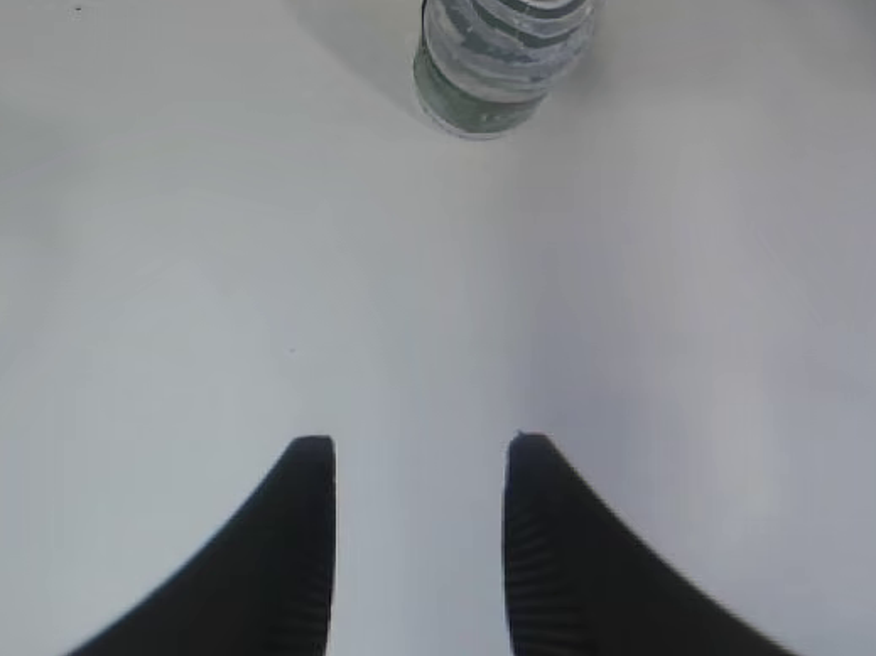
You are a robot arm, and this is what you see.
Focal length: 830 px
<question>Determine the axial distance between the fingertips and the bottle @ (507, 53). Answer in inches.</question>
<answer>7.3 inches</answer>
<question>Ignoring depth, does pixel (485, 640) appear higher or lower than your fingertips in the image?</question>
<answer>lower</answer>
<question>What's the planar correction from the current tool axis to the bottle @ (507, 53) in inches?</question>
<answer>1.2 inches right and 1.8 inches up</answer>
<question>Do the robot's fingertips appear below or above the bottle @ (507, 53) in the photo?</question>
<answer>below</answer>
